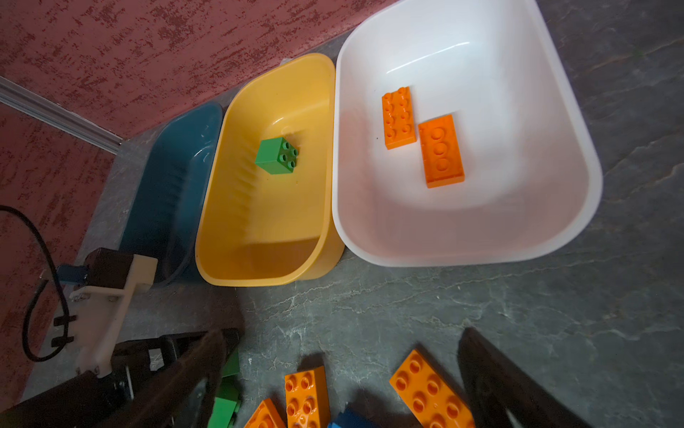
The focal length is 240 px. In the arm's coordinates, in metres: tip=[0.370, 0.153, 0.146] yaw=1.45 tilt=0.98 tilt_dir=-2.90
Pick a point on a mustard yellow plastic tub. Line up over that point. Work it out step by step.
Mustard yellow plastic tub: at (269, 239)
Where the gripper would land: (408, 333)
Error right in the picture: about -0.156 m
Error up in the picture: about 0.096 m
Picture right, in the arm's axes = (cos(yaw), sin(yaw)) = (cos(1.45), sin(1.45)) = (0.121, 0.993)
Picture up, in the arm's axes = (-sin(yaw), cos(yaw)) = (-0.993, 0.121)
Move = error right * picture right + error up * picture up = -0.156 * (0.121, 0.993) + 0.096 * (-0.993, 0.121) = (-0.114, -0.143) m
Target = tip + move = (0.370, 0.153) + (-0.114, -0.143) = (0.256, 0.010) m
Length of the move = sqrt((-0.114)^2 + (-0.143)^2) = 0.183 m
Lined up before the move (within 0.02 m)? 0.183 >= 0.02, so no
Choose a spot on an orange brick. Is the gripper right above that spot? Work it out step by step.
Orange brick: at (442, 164)
Where the gripper would land: (408, 333)
Error right in the picture: about 0.052 m
Error up in the picture: about 0.130 m
Picture right, in the arm's axes = (cos(yaw), sin(yaw)) = (cos(1.45), sin(1.45)) = (0.121, 0.993)
Picture up, in the arm's axes = (-sin(yaw), cos(yaw)) = (-0.993, 0.121)
Move = error right * picture right + error up * picture up = 0.052 * (0.121, 0.993) + 0.130 * (-0.993, 0.121) = (-0.123, 0.067) m
Target = tip + move = (0.370, 0.153) + (-0.123, 0.067) = (0.247, 0.220) m
Length of the move = sqrt((-0.123)^2 + 0.067^2) = 0.140 m
Lined up (within 0.02 m)? 0.140 >= 0.02, so no
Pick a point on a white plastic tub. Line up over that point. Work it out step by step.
White plastic tub: at (473, 55)
Where the gripper would land: (408, 333)
Error right in the picture: about 0.101 m
Error up in the picture: about 0.246 m
Picture right, in the arm's axes = (cos(yaw), sin(yaw)) = (cos(1.45), sin(1.45)) = (0.121, 0.993)
Picture up, in the arm's axes = (-sin(yaw), cos(yaw)) = (-0.993, 0.121)
Move = error right * picture right + error up * picture up = 0.101 * (0.121, 0.993) + 0.246 * (-0.993, 0.121) = (-0.232, 0.130) m
Target = tip + move = (0.370, 0.153) + (-0.232, 0.130) = (0.138, 0.283) m
Length of the move = sqrt((-0.232)^2 + 0.130^2) = 0.266 m
Lined up before the move (within 0.02 m)? 0.266 >= 0.02, so no
